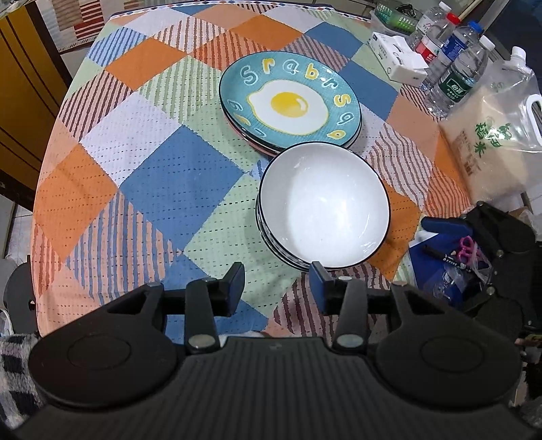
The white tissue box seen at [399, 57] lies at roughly 43 cm from the camera.
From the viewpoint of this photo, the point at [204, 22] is 43 cm away.
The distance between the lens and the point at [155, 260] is 26 cm.
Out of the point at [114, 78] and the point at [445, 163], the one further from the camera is the point at [445, 163].
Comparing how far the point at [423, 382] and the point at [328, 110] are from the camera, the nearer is the point at [423, 382].
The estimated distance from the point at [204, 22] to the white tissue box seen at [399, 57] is 44 cm.
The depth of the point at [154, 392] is 4 cm.
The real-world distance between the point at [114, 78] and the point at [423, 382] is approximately 51 cm.
